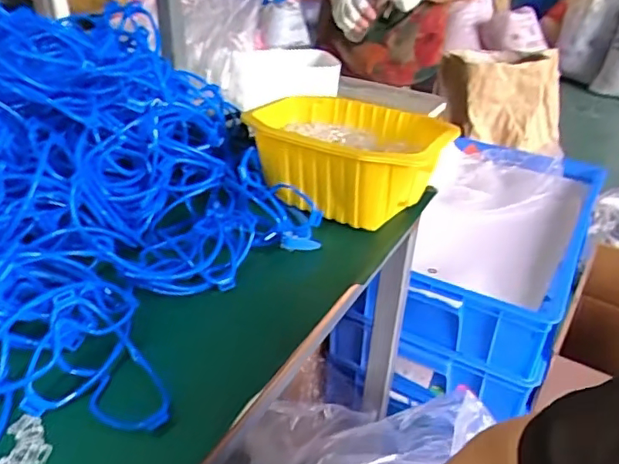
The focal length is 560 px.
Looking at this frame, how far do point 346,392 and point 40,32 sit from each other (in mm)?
831

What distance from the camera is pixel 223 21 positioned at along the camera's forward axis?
103.0cm

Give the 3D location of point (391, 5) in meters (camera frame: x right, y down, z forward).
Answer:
(0.190, -0.524, 1.285)

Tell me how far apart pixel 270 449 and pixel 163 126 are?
0.668m

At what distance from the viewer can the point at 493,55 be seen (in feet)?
5.906

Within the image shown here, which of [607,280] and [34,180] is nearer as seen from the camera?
[34,180]

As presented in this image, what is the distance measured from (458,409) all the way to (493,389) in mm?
91

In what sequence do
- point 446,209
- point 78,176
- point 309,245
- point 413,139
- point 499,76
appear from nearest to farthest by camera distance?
point 78,176, point 309,245, point 413,139, point 446,209, point 499,76

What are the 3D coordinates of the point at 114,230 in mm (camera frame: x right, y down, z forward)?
(-217, -1, 617)

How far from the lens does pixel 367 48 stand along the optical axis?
1515 millimetres

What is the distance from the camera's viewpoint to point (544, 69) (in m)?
1.605

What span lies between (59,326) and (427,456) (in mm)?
626

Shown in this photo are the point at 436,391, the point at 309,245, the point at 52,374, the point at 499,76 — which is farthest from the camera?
the point at 499,76

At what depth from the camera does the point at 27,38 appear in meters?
0.614

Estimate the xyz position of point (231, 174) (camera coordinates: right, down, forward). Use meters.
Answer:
(-0.097, -0.072, 0.696)

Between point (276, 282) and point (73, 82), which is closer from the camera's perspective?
point (73, 82)

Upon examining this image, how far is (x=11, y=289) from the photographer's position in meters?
0.519

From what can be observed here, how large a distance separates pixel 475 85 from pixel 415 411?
42.17 inches

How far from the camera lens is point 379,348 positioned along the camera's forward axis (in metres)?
1.003

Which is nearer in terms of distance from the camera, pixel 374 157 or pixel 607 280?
pixel 374 157

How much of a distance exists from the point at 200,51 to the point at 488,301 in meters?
0.637

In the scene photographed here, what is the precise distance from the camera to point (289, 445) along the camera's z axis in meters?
1.061

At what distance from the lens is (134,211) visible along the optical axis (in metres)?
0.635
